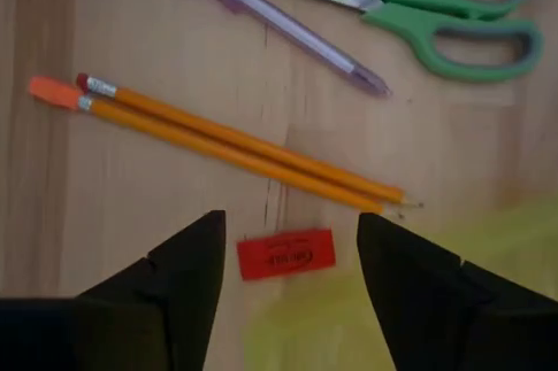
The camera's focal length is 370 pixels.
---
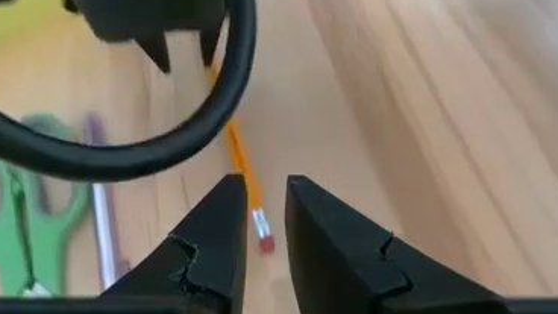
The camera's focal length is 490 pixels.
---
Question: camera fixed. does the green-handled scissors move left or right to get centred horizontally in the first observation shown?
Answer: Left

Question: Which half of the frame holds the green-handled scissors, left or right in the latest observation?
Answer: Left

